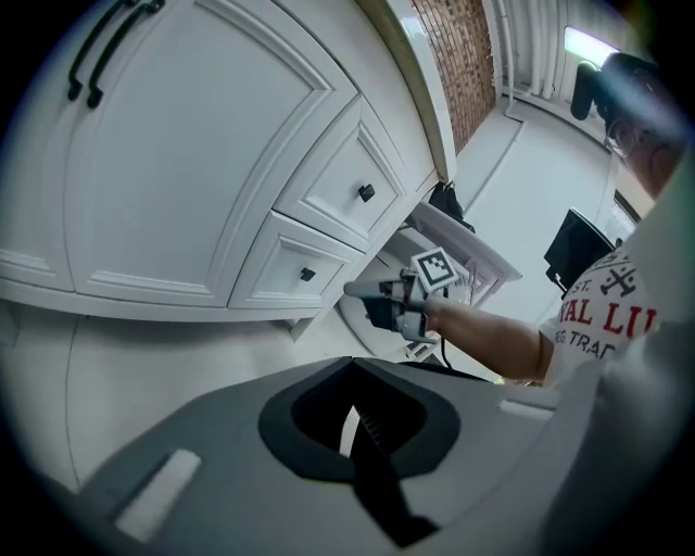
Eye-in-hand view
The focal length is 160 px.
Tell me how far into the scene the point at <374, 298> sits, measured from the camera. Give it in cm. ~27.4 centimeters
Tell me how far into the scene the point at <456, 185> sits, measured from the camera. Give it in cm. ~117.9 centimeters
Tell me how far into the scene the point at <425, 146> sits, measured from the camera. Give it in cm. ~31.5 centimeters
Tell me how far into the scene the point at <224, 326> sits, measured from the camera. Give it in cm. ~45.1 centimeters
